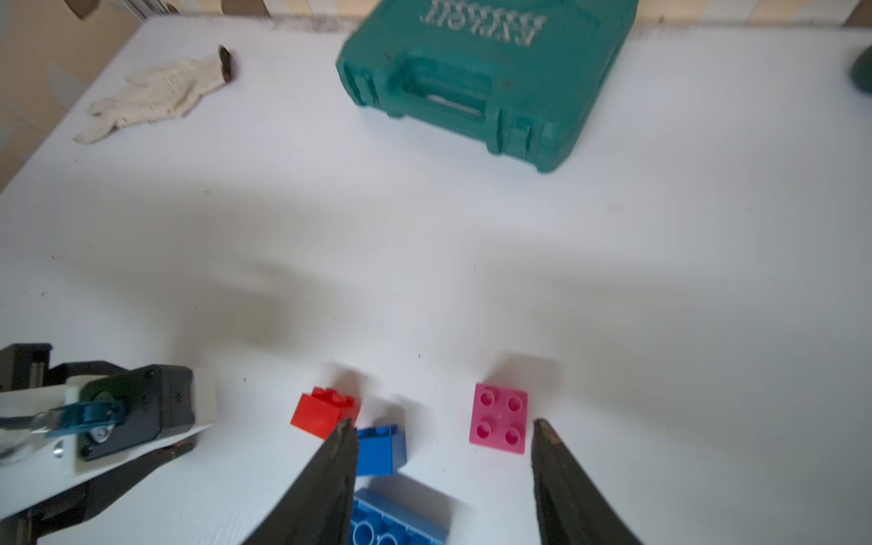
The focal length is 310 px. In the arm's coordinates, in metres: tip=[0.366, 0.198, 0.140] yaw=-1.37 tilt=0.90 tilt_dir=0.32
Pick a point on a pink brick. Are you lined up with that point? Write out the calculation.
Pink brick: at (498, 418)
Going straight down, the gripper lands at: (467, 430)
Error right in the image: about 0.018 m
Error up in the image: about 0.005 m
Image right, in the arm's axes = (cos(yaw), sin(yaw)) = (cos(-1.37), sin(-1.37)) = (0.199, -0.980)
Image up, in the arm's axes = (-sin(yaw), cos(yaw)) = (0.980, 0.199)
Move = error right * image right + error up * image up = 0.018 * (0.199, -0.980) + 0.005 * (0.980, 0.199) = (0.008, -0.017) m
Target = tip + move = (0.366, 0.198) + (0.008, -0.017) = (0.374, 0.181) m
Length of the move = sqrt(0.008^2 + (-0.017)^2) = 0.019 m
Lined up (within 0.02 m)? 0.019 < 0.02, so yes
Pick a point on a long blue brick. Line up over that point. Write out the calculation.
Long blue brick: at (396, 521)
Going straight down, the gripper lands at: (467, 430)
Error right in the image: about -0.045 m
Error up in the image: about -0.047 m
Image right, in the arm's axes = (cos(yaw), sin(yaw)) = (cos(-1.37), sin(-1.37)) = (0.199, -0.980)
Image up, in the arm's axes = (-sin(yaw), cos(yaw)) = (0.980, 0.199)
Move = error right * image right + error up * image up = -0.045 * (0.199, -0.980) + (-0.047) * (0.980, 0.199) = (-0.055, 0.035) m
Target = tip + move = (0.366, 0.198) + (-0.055, 0.035) = (0.311, 0.233) m
Length of the move = sqrt((-0.055)^2 + 0.035^2) = 0.065 m
Lined up already (within 0.02 m)? 0.065 >= 0.02, so no
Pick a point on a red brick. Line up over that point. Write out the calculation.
Red brick: at (323, 414)
Going straight down, the gripper lands at: (467, 430)
Error right in the image: about -0.095 m
Error up in the image: about 0.007 m
Image right, in the arm's axes = (cos(yaw), sin(yaw)) = (cos(-1.37), sin(-1.37)) = (0.199, -0.980)
Image up, in the arm's axes = (-sin(yaw), cos(yaw)) = (0.980, 0.199)
Move = error right * image right + error up * image up = -0.095 * (0.199, -0.980) + 0.007 * (0.980, 0.199) = (-0.012, 0.094) m
Target = tip + move = (0.366, 0.198) + (-0.012, 0.094) = (0.354, 0.292) m
Length of the move = sqrt((-0.012)^2 + 0.094^2) = 0.095 m
Lined up already (within 0.02 m)? 0.095 >= 0.02, so no
